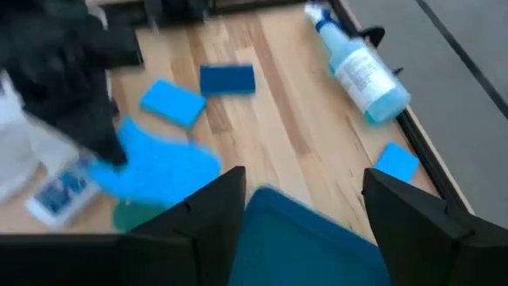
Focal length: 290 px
If the fingertips moved straight toward the small blue sponge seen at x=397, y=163 and could travel 30 cm, would they fall short of it?
yes

In the image, to move the small bottle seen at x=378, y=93 to the small blue sponge, is the direction down or up?
down

Suppose the gripper doesn't move. Would the small bottle need to move left to come in line with it?
yes

